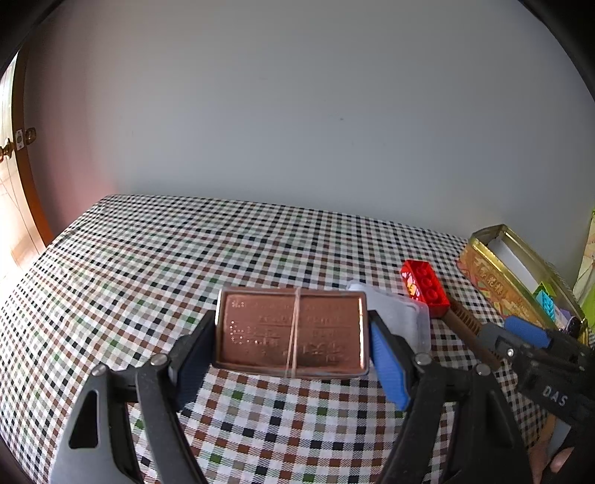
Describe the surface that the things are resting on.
They are on a flat surface with a checked pattern in dark, reddish and white tones.
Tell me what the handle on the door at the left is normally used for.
It is used to open and close the door.
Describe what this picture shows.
A black gripper holds a brown rectangular object with a band around it above a checked surface, with a red object, a clear plastic container and an open gold tin to the right.
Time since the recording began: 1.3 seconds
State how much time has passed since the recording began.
1.3 seconds
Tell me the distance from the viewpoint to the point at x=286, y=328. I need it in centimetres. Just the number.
9.1
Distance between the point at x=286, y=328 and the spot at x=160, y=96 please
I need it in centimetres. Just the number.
48.8
